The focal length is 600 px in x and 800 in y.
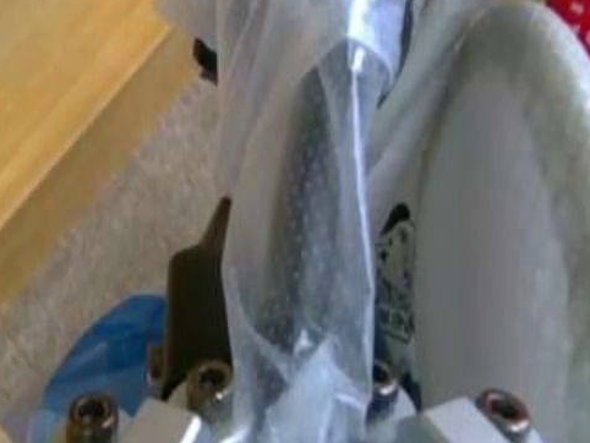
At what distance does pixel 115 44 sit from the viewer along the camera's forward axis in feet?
1.238

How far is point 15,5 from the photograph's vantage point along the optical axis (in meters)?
0.363

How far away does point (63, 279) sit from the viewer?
373mm

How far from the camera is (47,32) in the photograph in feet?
1.197

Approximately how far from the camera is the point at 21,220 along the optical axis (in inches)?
13.26

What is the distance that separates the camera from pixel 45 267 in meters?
0.369

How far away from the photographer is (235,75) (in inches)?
5.45

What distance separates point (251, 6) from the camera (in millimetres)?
137

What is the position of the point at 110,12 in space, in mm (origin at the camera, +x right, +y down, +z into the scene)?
(-122, -104, 383)

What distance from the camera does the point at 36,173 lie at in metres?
0.337
